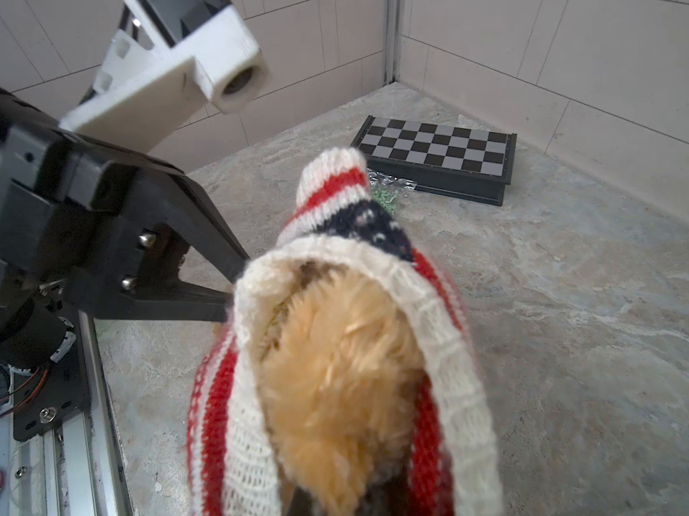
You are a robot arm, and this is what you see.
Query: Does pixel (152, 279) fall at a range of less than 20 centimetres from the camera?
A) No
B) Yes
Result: B
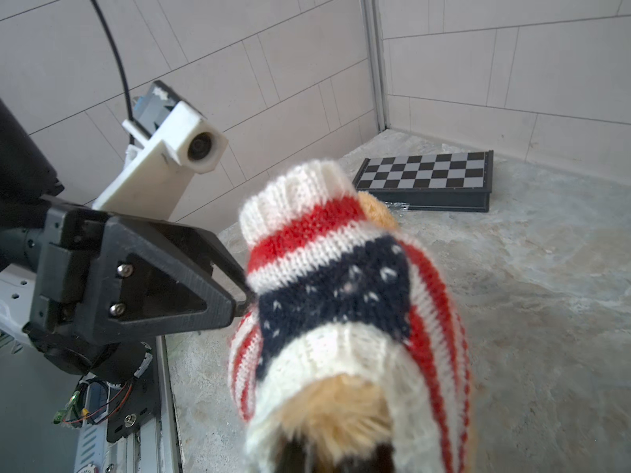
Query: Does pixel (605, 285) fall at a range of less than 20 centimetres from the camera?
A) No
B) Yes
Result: A
